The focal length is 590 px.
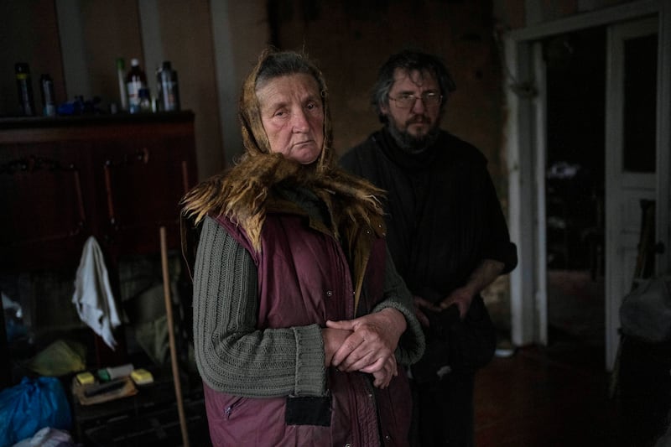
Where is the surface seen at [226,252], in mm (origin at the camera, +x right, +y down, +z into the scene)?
(-211, 56, 1131)

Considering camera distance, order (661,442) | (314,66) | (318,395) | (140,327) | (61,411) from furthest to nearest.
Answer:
1. (140,327)
2. (61,411)
3. (661,442)
4. (314,66)
5. (318,395)

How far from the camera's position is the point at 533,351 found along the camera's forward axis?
13.5 ft

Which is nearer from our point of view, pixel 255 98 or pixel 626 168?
pixel 255 98

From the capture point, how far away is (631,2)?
3.09 metres

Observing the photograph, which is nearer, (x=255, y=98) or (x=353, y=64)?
(x=255, y=98)

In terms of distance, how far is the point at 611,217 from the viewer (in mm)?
3578

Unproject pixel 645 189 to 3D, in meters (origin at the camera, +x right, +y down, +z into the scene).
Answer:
(1.77, -0.19, 3.35)

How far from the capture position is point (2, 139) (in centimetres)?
257

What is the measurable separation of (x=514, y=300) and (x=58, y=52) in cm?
323

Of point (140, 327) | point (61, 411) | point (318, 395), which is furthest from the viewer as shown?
point (140, 327)

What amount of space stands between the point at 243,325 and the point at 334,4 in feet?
9.25

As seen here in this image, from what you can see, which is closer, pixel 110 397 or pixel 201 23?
pixel 110 397

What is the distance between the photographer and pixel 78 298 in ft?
9.20

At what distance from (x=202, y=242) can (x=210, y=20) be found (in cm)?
253

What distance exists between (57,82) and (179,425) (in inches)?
71.9

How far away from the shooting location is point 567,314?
488 cm

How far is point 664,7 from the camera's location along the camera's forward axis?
2896mm

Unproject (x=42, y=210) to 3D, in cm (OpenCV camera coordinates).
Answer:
(-134, -6, 269)

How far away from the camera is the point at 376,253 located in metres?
1.37

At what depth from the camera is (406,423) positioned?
1386mm

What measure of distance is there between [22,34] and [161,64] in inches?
26.8

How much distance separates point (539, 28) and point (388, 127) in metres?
2.15
